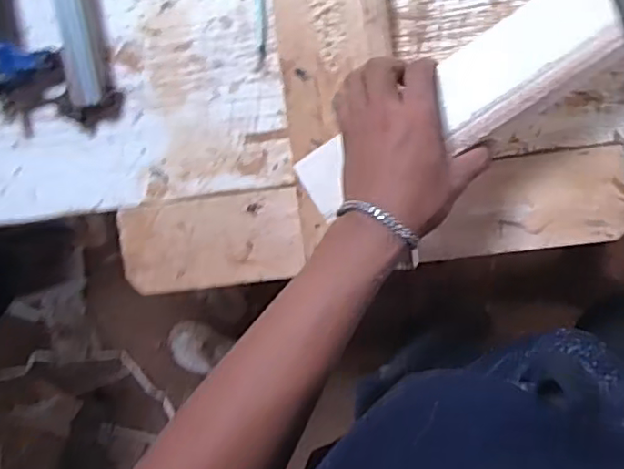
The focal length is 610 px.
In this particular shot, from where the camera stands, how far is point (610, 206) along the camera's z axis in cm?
50.7

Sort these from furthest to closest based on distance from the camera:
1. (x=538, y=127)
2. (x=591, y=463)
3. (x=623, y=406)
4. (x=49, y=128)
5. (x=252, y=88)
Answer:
1. (x=49, y=128)
2. (x=252, y=88)
3. (x=538, y=127)
4. (x=623, y=406)
5. (x=591, y=463)

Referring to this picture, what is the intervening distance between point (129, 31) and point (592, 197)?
47.5 centimetres

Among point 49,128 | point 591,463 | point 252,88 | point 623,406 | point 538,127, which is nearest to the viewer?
point 591,463

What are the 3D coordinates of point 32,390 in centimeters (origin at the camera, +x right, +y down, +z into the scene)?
(-74.0, 41.9, 184.1)

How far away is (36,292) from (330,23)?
51.94 inches

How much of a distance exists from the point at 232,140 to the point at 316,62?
4.59 inches

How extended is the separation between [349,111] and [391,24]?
0.448 feet

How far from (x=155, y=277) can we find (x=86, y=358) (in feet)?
3.956

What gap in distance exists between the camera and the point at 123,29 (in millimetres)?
635

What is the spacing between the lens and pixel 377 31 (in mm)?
528

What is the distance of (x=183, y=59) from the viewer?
618mm

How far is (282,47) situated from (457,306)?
3.096 feet

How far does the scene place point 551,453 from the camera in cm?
37.4

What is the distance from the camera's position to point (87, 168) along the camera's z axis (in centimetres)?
66.7

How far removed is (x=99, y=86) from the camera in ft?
2.087

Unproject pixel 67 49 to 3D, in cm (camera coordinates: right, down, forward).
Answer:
(-23.1, -18.2, 63.7)

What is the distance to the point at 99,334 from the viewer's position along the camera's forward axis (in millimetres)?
1725

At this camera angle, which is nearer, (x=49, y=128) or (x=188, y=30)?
(x=188, y=30)

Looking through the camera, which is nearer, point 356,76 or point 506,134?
point 356,76

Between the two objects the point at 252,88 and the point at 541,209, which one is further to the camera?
the point at 252,88

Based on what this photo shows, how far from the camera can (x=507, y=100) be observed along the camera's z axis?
1.484ft

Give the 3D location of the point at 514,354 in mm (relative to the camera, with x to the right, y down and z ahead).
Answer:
(184, 107, 529)
